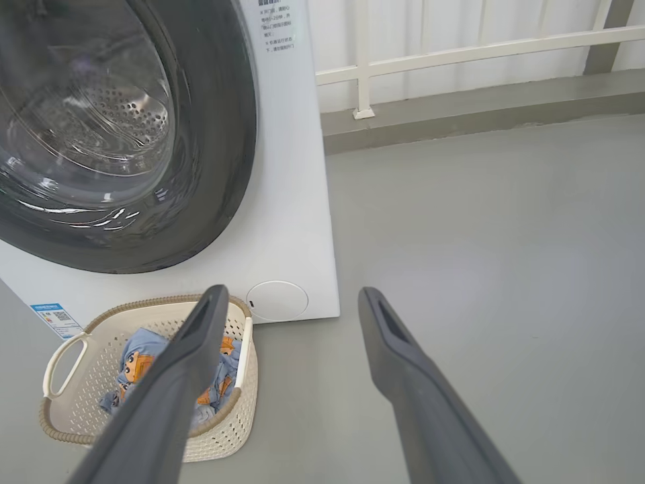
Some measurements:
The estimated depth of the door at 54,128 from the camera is 391 mm.
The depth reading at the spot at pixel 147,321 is 523 mm.
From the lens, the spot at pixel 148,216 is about 396 mm away.
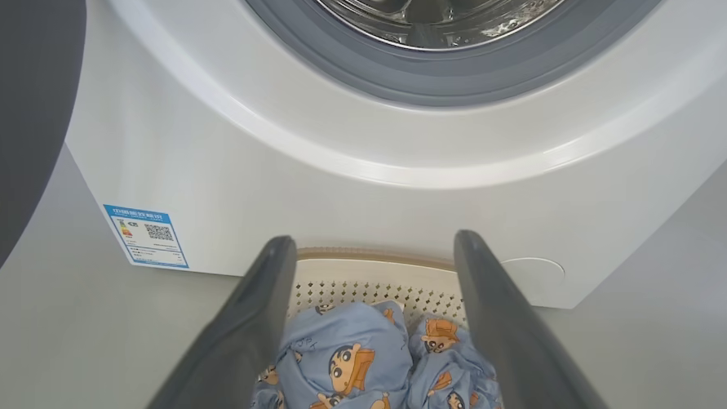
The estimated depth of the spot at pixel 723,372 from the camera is 523 mm.
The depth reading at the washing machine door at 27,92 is 205 mm.
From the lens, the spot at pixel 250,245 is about 454 mm away.
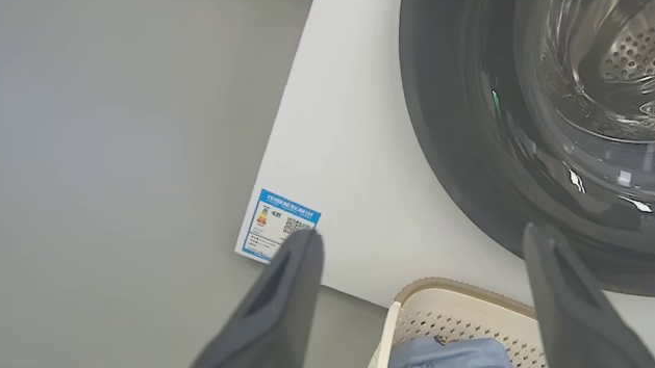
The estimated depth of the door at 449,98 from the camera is 399 mm.
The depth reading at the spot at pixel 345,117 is 468 mm.
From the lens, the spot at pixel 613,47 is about 409 mm away.
